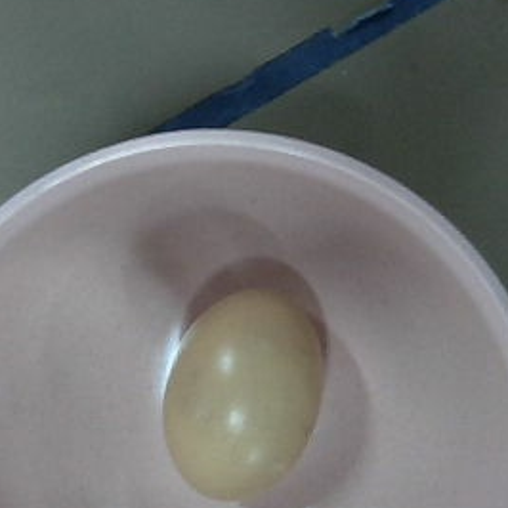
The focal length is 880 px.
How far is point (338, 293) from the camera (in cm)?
24.5
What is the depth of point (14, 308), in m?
0.221
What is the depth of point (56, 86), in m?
0.255
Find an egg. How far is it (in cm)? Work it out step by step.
Pixel: (245, 386)
Endpoints: (210, 495), (276, 295)
Size in pixels = sqrt((276 - 210)^2 + (495 - 295)^2) = 211 px
Actual size ≈ 5.5 cm
Depth = focal length * actual size / size in pixels = 880 * 5.5 / 211 = 22.9 cm
